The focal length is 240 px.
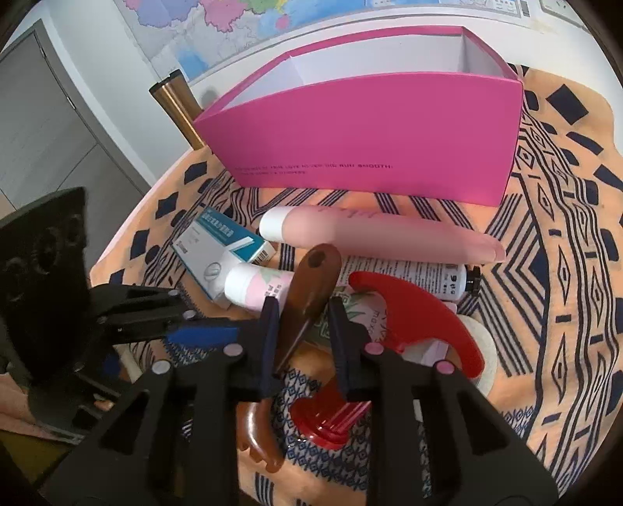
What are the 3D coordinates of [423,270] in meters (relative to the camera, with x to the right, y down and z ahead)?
(0.068, 0.015, 0.122)

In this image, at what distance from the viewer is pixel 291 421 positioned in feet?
0.373

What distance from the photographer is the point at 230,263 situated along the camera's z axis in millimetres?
188

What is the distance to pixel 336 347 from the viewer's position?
87mm

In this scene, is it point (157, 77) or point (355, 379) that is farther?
point (157, 77)

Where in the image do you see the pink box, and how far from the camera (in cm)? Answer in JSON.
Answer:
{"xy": [370, 132], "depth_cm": 14.8}

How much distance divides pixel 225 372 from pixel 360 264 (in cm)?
10.7

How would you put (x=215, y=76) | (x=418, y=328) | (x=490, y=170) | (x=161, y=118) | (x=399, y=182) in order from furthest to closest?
(x=161, y=118) → (x=215, y=76) → (x=399, y=182) → (x=490, y=170) → (x=418, y=328)

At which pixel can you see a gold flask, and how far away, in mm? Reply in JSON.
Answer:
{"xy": [179, 104], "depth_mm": 398}

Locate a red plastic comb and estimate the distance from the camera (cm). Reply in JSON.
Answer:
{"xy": [421, 315], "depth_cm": 9.3}

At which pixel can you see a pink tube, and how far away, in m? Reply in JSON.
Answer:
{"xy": [389, 233], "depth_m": 0.132}

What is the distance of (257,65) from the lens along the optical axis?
15.78 inches

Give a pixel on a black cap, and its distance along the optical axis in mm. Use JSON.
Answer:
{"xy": [473, 281], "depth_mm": 109}

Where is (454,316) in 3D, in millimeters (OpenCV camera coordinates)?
(65, 31, 84)

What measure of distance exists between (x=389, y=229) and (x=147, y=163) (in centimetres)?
144.8

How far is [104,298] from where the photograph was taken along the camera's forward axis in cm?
12.0

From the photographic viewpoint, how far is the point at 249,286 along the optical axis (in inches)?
5.84

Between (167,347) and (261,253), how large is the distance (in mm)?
126

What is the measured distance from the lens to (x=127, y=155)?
3.452 feet

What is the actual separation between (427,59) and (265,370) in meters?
0.390

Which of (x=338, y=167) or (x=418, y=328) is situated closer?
(x=418, y=328)

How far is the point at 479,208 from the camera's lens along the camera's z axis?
0.489ft
